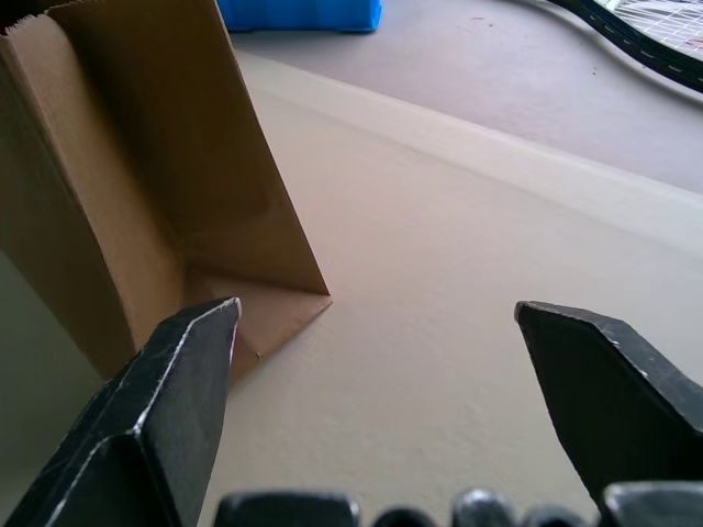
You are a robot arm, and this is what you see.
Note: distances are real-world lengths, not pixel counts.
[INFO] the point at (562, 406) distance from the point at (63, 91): 0.136 m.
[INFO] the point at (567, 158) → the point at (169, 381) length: 0.275 m.
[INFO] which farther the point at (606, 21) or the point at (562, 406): The point at (606, 21).
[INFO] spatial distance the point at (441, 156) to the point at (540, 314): 0.196 m.
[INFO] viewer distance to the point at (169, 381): 0.064 m.
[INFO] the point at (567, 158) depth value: 0.268 m.
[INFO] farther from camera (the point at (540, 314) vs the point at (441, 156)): The point at (441, 156).
